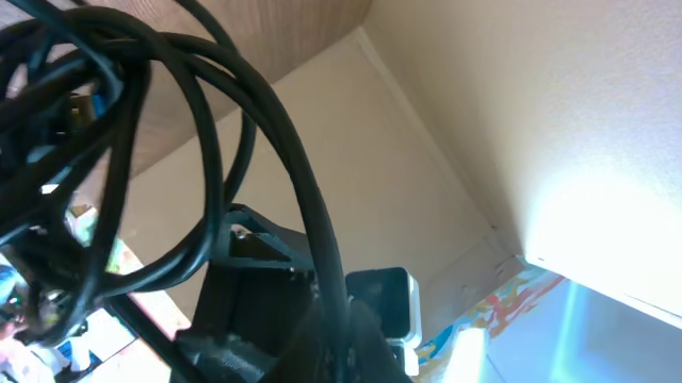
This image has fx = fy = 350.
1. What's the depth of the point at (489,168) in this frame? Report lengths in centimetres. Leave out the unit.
73.3
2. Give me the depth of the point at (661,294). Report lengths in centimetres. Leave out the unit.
53.4
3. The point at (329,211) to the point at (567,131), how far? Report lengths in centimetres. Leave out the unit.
53.6
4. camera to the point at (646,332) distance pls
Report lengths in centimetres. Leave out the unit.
257.7
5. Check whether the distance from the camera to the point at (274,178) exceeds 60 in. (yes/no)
No
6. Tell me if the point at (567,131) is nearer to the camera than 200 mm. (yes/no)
No
